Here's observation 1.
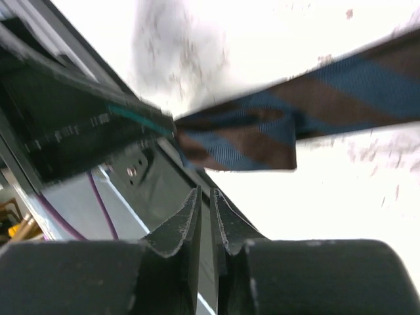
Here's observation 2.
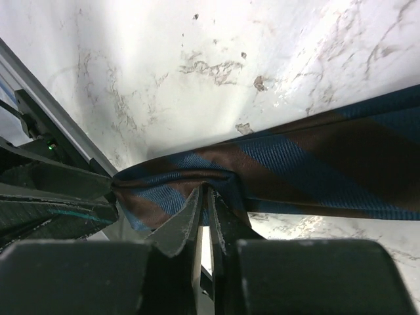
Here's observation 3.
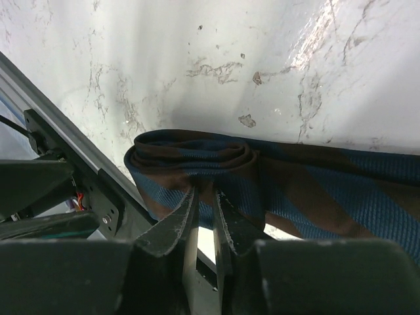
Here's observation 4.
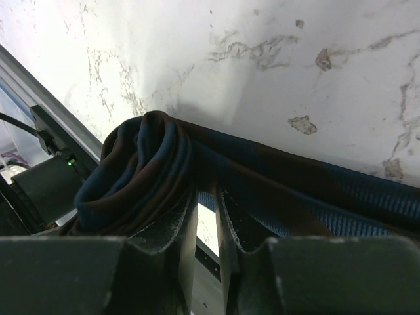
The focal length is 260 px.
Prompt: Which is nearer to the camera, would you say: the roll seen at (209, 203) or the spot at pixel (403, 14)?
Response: The spot at pixel (403, 14).

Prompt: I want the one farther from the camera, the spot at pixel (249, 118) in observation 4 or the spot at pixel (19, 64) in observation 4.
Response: The spot at pixel (19, 64) in observation 4.

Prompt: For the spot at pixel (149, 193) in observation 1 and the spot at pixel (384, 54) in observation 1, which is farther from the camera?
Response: The spot at pixel (149, 193) in observation 1.

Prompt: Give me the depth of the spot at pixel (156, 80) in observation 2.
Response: Approx. 6.2 in.

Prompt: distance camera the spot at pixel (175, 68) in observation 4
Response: Approx. 5.1 in.

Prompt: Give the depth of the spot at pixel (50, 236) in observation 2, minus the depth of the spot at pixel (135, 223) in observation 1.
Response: -7.8 in.

